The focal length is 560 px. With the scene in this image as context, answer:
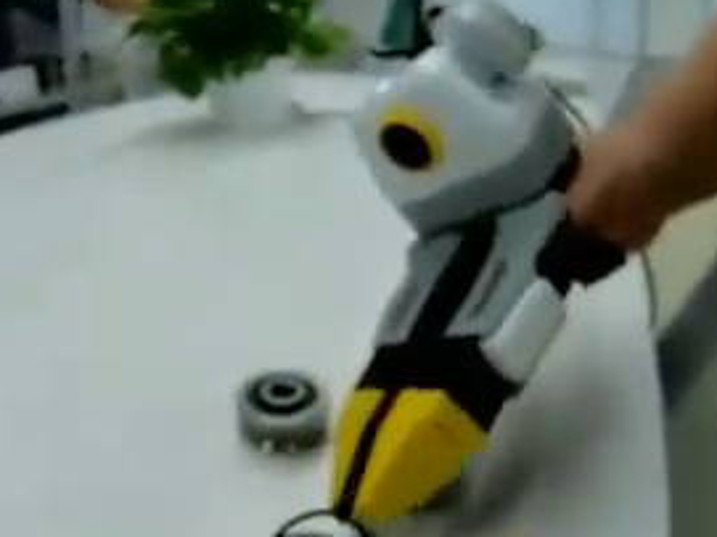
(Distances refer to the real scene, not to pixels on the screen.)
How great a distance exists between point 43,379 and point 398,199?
0.691 ft

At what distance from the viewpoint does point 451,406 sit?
0.564ft

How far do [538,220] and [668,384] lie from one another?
0.23 m

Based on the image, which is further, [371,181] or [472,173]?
[371,181]

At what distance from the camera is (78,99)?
228.7 cm

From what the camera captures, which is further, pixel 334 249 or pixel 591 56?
pixel 591 56

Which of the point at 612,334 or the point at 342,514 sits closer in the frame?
the point at 342,514

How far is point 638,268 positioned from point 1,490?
485 millimetres

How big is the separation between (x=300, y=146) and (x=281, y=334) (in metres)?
0.54

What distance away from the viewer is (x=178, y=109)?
1218 mm

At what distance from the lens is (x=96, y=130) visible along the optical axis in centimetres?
100.5

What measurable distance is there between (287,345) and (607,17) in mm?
5250

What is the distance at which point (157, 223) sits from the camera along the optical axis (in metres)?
0.50

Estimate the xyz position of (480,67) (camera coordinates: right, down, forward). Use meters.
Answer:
(0.049, -0.077, 0.206)

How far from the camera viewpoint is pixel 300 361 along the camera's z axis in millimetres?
303

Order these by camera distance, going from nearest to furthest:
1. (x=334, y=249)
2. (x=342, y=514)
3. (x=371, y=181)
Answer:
(x=342, y=514) → (x=334, y=249) → (x=371, y=181)

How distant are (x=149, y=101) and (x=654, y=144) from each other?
1380mm

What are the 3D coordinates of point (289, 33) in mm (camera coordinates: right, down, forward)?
(-99, -377, 840)

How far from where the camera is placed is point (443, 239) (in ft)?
0.81

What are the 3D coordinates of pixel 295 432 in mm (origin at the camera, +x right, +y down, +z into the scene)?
(-26, 70, 230)

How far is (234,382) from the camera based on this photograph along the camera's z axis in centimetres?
28.2

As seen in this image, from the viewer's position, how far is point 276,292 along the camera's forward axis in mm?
379

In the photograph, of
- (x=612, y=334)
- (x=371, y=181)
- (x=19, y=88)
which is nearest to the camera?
(x=612, y=334)
